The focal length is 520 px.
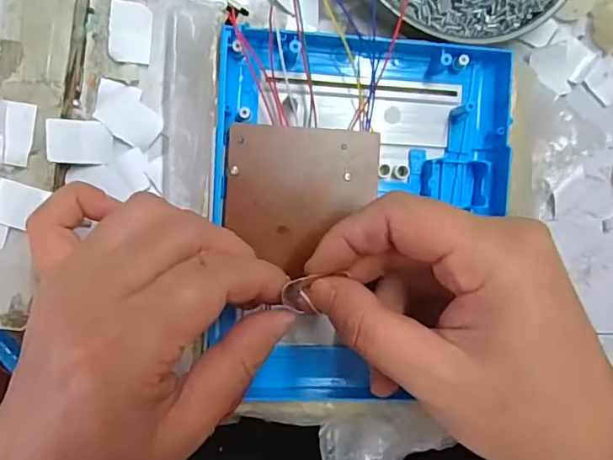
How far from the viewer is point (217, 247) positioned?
188 millimetres

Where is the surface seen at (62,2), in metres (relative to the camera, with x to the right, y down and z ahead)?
(-0.114, -0.106, 0.245)

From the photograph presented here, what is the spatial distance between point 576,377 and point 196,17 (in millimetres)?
207

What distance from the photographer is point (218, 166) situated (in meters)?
0.23

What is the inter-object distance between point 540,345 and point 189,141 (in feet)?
0.54

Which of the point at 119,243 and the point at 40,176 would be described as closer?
the point at 119,243

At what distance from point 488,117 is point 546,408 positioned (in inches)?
5.42

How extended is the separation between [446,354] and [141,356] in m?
0.10

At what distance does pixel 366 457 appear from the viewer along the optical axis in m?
0.25

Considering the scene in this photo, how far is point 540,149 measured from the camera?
278 mm

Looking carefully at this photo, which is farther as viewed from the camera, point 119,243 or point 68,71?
point 68,71

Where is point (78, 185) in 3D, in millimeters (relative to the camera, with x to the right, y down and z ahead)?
(-91, -18, 209)

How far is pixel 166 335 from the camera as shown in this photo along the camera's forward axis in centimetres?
16.5

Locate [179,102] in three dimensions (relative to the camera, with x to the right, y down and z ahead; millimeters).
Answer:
(-58, -58, 240)

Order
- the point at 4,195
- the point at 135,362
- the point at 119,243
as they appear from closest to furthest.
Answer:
the point at 135,362
the point at 119,243
the point at 4,195

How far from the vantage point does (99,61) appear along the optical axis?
261 mm

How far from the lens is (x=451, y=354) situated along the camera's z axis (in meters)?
0.17

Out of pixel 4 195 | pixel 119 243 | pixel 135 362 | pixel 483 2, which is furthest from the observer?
pixel 483 2

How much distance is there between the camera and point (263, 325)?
0.20m

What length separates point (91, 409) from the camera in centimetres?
15.9

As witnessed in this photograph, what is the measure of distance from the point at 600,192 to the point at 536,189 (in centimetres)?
4.3
